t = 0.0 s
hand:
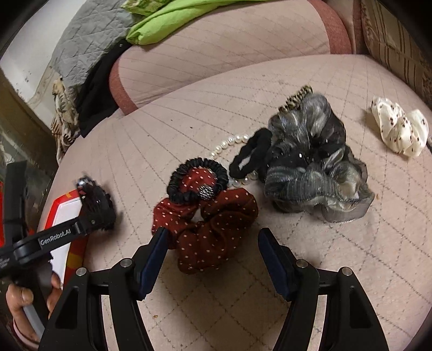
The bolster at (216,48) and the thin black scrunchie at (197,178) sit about 15.1 in from each other.
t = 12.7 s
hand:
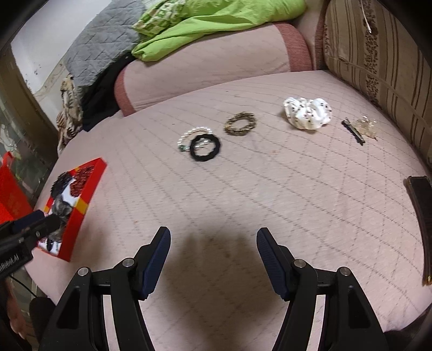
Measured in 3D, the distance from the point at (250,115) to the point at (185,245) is 9.4 in.
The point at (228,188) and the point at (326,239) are 5.3 in apart.
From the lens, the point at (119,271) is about 2.5 in away.
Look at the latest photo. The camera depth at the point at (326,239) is 5.2 in.
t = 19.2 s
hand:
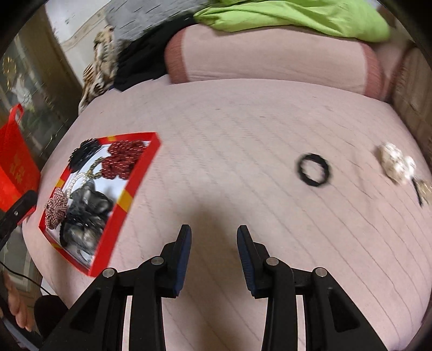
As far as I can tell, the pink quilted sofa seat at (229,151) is 10.2 in from the camera.
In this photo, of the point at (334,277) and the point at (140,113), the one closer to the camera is the point at (334,277).
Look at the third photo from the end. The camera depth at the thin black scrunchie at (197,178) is 5.6 in.
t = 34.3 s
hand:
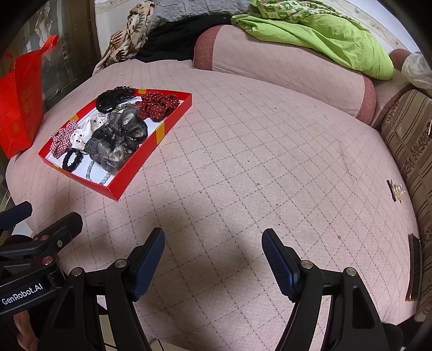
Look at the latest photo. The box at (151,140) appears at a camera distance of 8.9 in.
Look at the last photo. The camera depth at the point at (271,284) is 5.7 in.
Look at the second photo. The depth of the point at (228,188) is 8.4 in.
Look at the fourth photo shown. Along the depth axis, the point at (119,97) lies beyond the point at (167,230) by 5.4 in.
